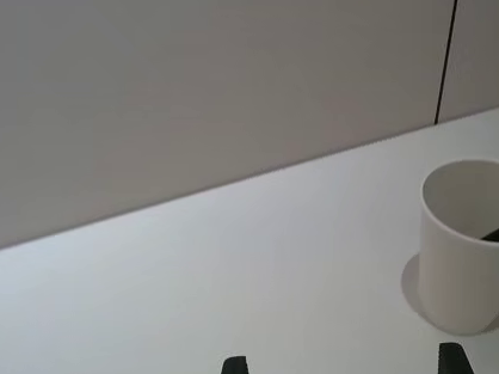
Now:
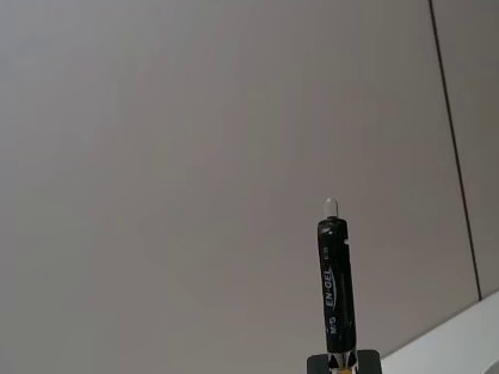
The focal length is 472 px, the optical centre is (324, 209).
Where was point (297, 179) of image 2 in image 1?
out of view
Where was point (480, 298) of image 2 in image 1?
[436, 122]
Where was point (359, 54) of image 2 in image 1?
out of view
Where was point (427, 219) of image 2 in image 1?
[409, 13]
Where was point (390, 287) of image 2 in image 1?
[349, 81]
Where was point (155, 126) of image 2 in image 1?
out of view
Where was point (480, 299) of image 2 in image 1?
[435, 123]
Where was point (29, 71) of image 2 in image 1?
out of view
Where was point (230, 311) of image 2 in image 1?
[163, 54]
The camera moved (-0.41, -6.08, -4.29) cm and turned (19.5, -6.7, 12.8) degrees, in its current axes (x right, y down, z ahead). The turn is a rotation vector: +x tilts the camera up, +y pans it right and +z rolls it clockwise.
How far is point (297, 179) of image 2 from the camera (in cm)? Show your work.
Same point in image 1: out of view, so can't triangulate
Depth ≈ 44.5 cm
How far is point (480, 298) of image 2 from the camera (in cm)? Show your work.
Same point in image 1: (436, 122)
Lens distortion: small
Corrected for the turn = (436, 122) rotated by (-19.5, 6.7, -12.8) degrees = (490, 253)
Disparity in y = 253 − 298 = -45 px
Pixels from centre = 253 − 209 = 44 px
Depth = (focal length × move down − pixels from centre × move ahead) / disparity = (472 × (-6.08) − 44 × (-4.29)) / (-45) = (-2869.76 − (-188.76)) / (-45) = -2681 / (-45) = 59.6 cm
